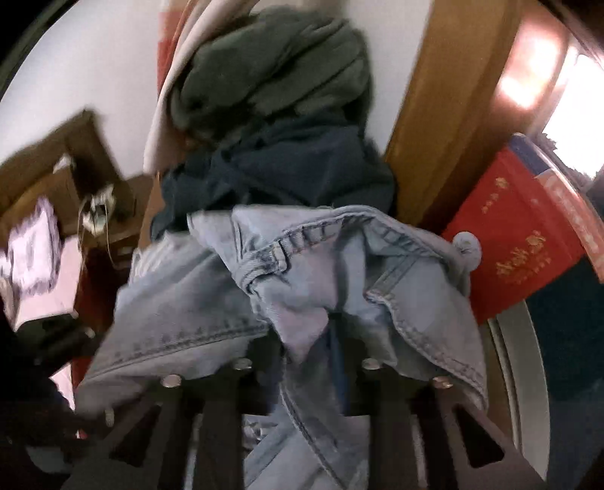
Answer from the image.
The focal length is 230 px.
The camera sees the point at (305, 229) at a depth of 4 inches.
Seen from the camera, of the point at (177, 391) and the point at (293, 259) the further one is the point at (293, 259).
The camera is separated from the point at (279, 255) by 4 inches.
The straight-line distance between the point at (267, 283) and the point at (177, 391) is 3 inches.
